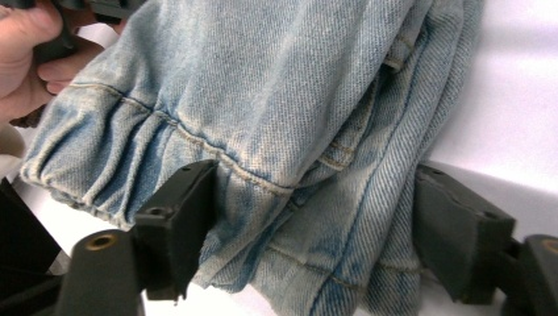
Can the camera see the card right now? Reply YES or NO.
NO
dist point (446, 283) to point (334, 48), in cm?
7 centimetres or so.
